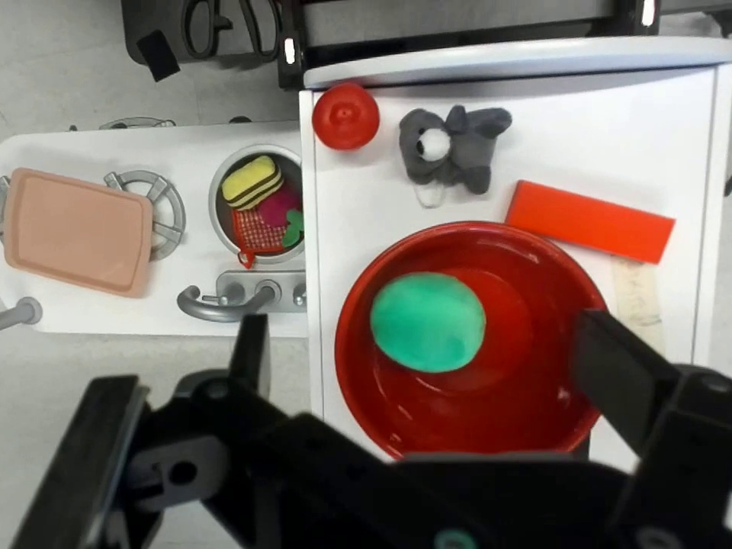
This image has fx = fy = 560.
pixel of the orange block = [591, 222]
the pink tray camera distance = 770 mm
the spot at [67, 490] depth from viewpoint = 84 mm
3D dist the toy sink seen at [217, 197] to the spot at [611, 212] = 552 mm
